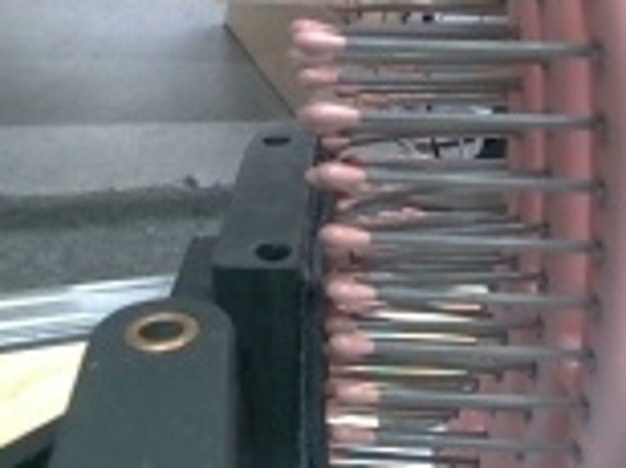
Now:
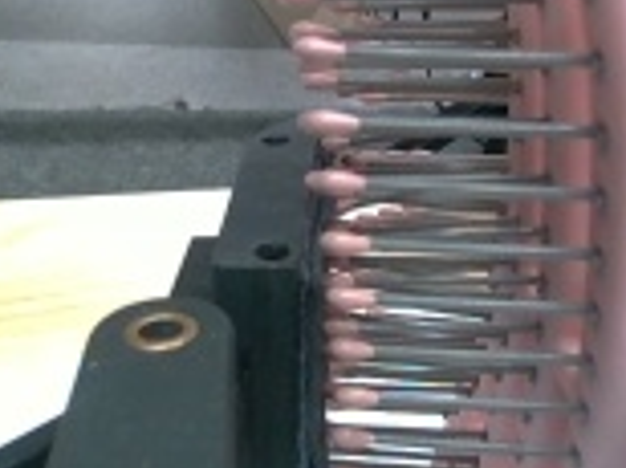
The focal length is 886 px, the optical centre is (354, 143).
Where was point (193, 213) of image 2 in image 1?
hidden
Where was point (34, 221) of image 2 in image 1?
[36, 371]
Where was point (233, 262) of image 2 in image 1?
on the gripper
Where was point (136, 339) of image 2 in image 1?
on the gripper
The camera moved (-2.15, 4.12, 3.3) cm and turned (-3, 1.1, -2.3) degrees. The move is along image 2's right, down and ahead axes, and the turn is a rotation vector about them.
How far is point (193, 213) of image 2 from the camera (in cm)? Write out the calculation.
In image 1: hidden, so can't triangulate
Estimated depth ≈ 37.0 cm
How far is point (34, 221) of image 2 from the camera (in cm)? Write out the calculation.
In image 1: (36, 371)
Lens distortion: small
With the camera's turn undone = (36, 371) rotated by (3, -1.1, 2.3) degrees = (13, 310)
Shift in y = 310 - 221 = 89 px
Pixels from centre = 310 - 143 = 167 px
Depth = (focal length · move down - pixels from centre · move ahead) / shift = (886 · 4.12 - 167 · 3.3) / 89 = (3650.32 - 551.1) / 89 = 3099.22 / 89 = 34.8 cm
